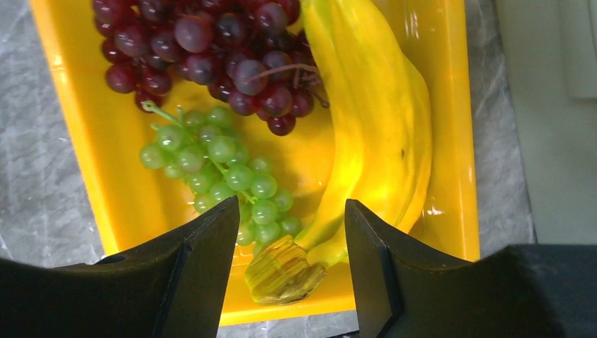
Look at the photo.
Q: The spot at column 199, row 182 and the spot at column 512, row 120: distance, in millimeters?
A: 247 millimeters.
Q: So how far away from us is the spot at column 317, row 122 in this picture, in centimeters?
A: 24.3 centimeters.
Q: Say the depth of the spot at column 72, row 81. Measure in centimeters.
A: 18.4 centimeters.
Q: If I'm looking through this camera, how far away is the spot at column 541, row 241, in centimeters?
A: 24.8 centimeters.
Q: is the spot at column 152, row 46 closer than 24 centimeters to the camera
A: Yes.
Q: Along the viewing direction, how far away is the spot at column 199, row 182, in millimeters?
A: 219 millimeters.
